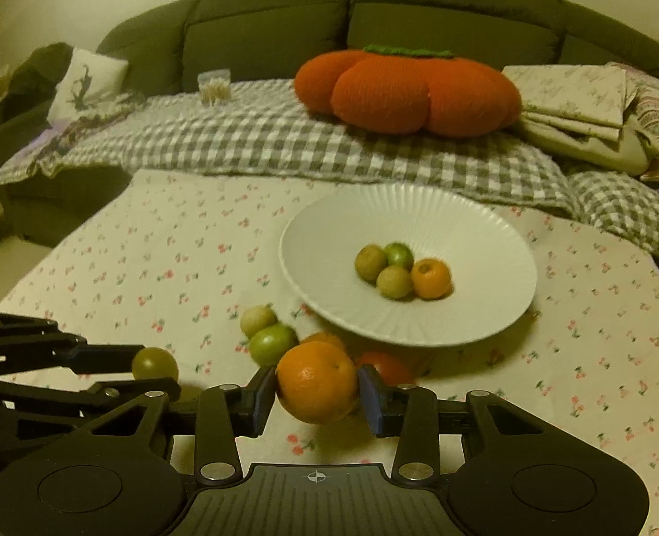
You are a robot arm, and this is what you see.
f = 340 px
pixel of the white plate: column 476, row 231
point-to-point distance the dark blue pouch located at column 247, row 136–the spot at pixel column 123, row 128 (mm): can't see any dark blue pouch
